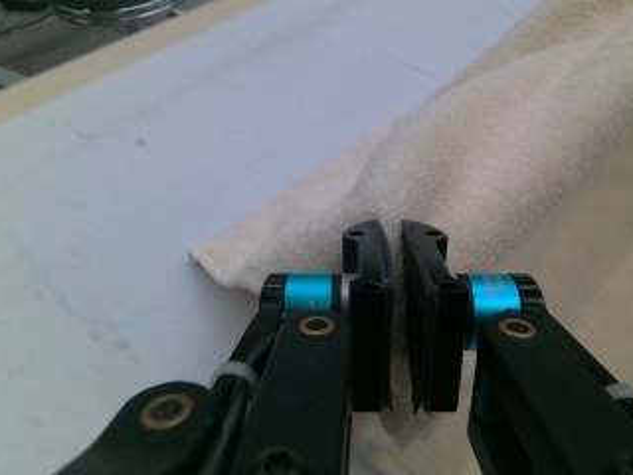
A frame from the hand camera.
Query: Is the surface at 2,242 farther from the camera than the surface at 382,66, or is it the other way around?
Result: The surface at 382,66 is deeper.
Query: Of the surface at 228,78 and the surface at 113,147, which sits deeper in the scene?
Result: Probably the surface at 228,78.
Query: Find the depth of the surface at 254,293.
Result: The surface at 254,293 sits about 21.3 cm away.
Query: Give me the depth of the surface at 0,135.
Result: The camera is 30.3 cm from the surface at 0,135.
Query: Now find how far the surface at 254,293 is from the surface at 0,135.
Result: Looks like 22.4 cm.
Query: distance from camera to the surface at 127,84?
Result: 33.3 cm from the camera.
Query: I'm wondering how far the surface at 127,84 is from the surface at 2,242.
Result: Roughly 15.1 cm in a straight line.
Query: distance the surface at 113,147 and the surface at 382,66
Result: Estimated: 20.2 cm.
